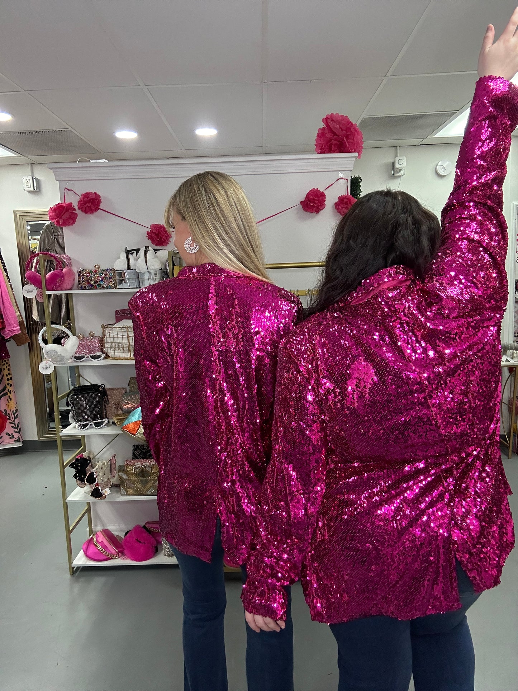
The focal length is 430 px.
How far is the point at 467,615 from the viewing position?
2.09 m

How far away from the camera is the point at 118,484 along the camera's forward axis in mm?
2523

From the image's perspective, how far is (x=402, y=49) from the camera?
88.3 inches

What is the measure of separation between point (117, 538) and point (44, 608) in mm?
468

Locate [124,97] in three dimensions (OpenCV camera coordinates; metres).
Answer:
(-0.82, -1.53, 2.65)

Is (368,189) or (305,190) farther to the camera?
(368,189)

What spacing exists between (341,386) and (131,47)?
7.24 ft

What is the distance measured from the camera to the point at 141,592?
7.30ft

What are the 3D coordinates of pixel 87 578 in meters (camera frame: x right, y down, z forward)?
(-0.94, 1.27, 2.35)

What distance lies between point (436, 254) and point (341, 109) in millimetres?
2636

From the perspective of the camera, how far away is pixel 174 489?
1.20m

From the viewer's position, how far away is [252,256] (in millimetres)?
1169

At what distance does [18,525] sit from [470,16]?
388cm

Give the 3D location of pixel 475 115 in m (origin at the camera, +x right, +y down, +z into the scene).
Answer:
(0.43, -0.46, 0.85)

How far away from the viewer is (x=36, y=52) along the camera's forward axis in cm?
214

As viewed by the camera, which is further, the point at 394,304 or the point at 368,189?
the point at 368,189

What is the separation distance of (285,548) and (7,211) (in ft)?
14.3

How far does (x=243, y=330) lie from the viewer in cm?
109

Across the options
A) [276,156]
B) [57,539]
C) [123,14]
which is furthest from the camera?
[57,539]

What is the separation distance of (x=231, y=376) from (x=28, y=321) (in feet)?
12.3

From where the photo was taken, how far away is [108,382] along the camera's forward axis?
2.59 meters

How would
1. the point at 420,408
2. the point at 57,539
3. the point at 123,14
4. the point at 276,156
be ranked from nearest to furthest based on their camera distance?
the point at 420,408
the point at 123,14
the point at 276,156
the point at 57,539

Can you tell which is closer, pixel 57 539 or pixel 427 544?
pixel 427 544
